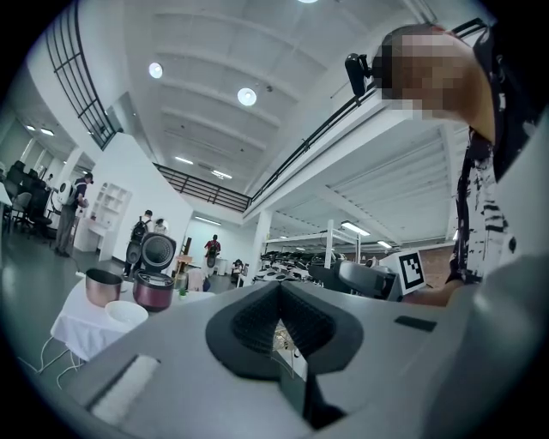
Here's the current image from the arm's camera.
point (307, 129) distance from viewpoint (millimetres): 4073
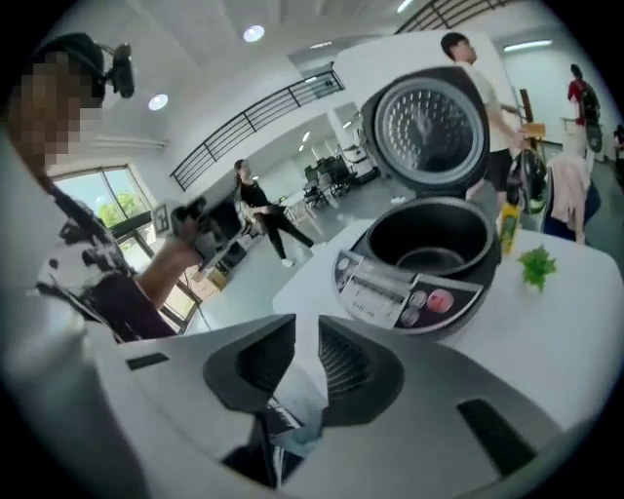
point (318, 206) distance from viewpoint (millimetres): 4180
